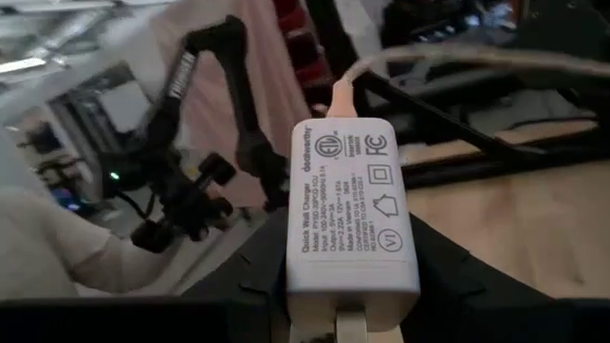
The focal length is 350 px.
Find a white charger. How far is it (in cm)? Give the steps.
Pixel: (352, 272)
Edge pixels: (289, 224), (410, 224)
Span in the image = 410 − 289 = 121 px
Real span ≈ 2.6 cm
Distance from the camera = focal length × real span ÷ span in the image = 350 × 2.6 ÷ 121 = 7.5 cm
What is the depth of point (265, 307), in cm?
6.1
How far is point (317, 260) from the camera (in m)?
0.070
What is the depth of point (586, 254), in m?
0.376
